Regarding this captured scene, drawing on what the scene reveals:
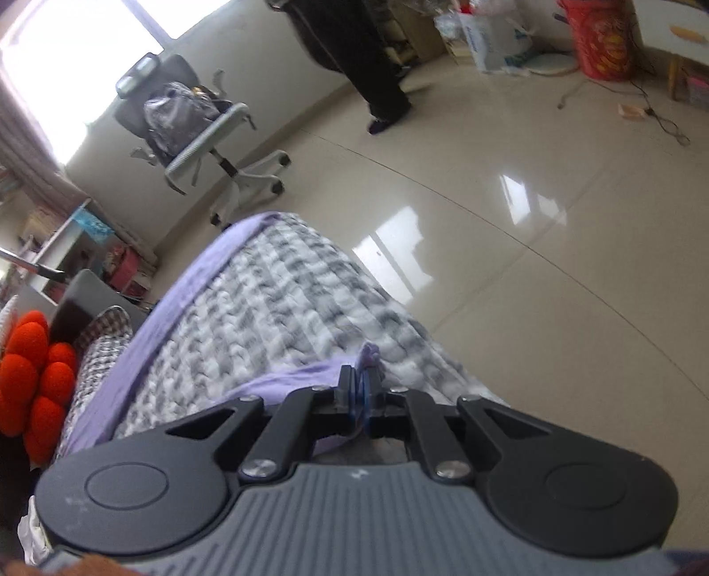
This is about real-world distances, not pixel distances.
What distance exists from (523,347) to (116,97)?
7.856 ft

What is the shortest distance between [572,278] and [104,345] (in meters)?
1.073

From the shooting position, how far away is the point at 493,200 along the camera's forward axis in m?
0.730

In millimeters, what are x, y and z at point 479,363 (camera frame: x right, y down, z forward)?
(211, 119, 529)

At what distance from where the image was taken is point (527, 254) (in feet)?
1.954

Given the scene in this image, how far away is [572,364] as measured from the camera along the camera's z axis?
431 mm

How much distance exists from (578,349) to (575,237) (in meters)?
0.244

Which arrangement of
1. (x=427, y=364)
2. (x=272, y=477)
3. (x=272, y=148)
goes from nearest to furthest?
(x=272, y=477) → (x=427, y=364) → (x=272, y=148)

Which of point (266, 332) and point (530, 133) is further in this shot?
point (530, 133)

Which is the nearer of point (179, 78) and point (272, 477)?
point (272, 477)

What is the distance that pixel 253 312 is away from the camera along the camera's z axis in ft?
0.922

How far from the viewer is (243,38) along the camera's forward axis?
150.5cm

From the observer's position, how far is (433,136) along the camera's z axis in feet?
3.466

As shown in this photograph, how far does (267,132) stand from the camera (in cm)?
193.1

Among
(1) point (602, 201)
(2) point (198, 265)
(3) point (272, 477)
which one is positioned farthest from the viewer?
(1) point (602, 201)

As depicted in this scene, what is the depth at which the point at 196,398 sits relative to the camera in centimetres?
24.6

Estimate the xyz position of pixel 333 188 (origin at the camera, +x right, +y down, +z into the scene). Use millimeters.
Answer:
(-86, -402, 1208)

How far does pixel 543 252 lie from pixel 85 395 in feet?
3.386

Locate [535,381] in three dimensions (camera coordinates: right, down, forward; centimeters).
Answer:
(28.4, 13.9, 45.4)

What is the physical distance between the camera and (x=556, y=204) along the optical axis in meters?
0.618

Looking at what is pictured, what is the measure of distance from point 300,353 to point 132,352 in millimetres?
327

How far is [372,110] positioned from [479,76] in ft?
1.765
